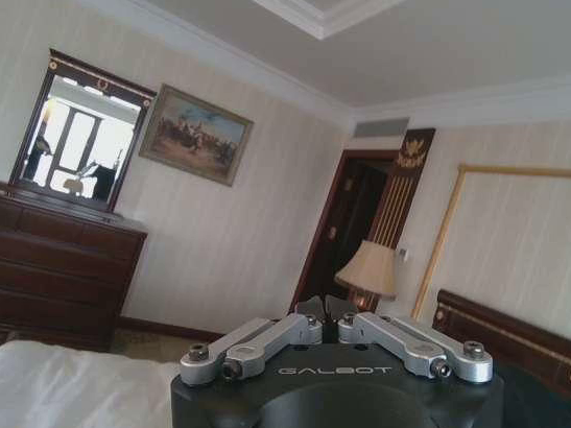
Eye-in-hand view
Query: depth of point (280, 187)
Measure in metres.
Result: 3.751m.
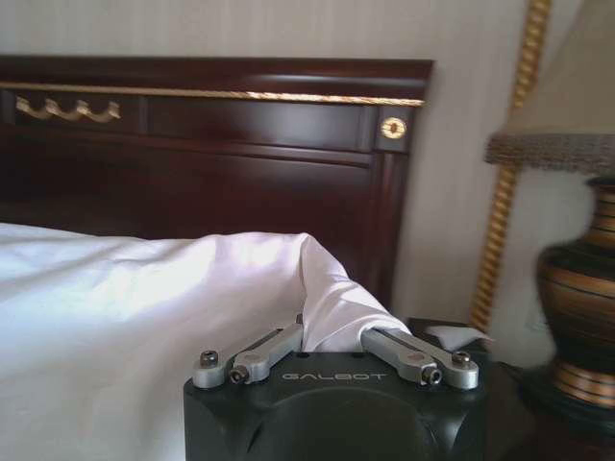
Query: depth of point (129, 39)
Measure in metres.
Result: 1.095m.
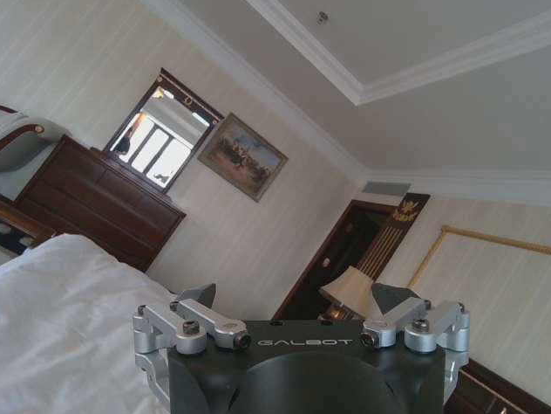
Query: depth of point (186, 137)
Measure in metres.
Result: 3.395m.
